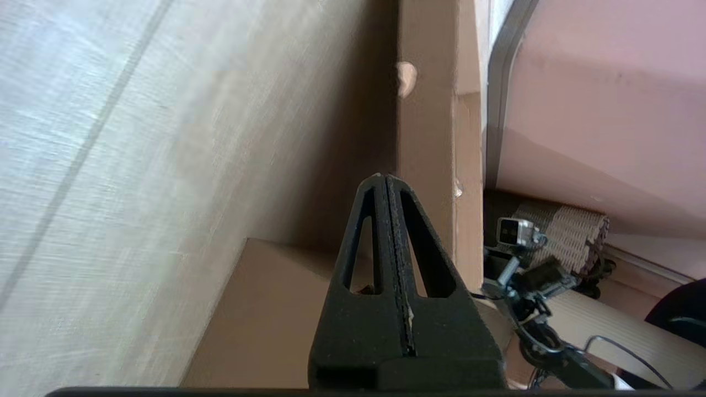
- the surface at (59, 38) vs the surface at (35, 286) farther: The surface at (35, 286).
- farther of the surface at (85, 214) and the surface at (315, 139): The surface at (315, 139).
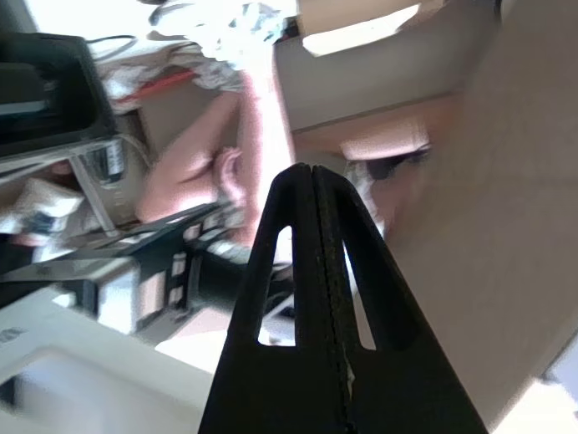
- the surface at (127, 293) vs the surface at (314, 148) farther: The surface at (314, 148).
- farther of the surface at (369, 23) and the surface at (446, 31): The surface at (446, 31).
